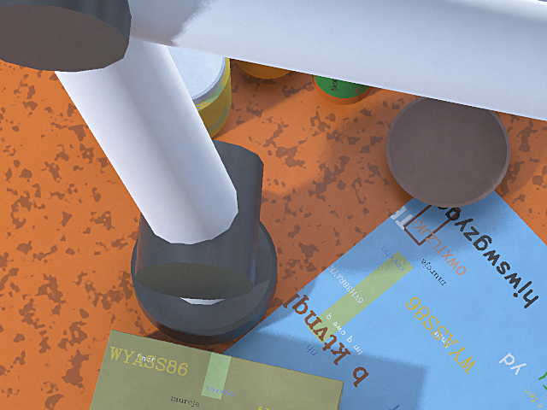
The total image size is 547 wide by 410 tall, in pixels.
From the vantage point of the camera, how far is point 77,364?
1693 millimetres

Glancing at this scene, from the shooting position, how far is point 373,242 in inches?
68.06

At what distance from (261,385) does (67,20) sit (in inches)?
21.89

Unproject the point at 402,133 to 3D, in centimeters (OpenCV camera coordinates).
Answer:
(10.9, -6.0, 175.0)

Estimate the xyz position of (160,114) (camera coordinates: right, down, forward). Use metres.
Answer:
(-0.073, -0.058, 1.330)

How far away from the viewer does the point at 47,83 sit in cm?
177.8

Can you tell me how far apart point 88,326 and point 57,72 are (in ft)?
1.564

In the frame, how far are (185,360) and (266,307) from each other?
0.093 metres

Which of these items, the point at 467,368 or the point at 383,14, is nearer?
the point at 383,14

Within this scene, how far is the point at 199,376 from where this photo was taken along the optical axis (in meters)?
1.631

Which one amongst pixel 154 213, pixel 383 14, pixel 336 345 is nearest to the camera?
pixel 383 14

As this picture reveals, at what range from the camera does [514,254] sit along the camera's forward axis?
1.725 meters

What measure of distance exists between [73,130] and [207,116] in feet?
0.424

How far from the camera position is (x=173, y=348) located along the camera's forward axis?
1.638 m

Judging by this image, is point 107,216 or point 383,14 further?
point 107,216

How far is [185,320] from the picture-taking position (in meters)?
1.669

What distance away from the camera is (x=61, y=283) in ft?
5.632
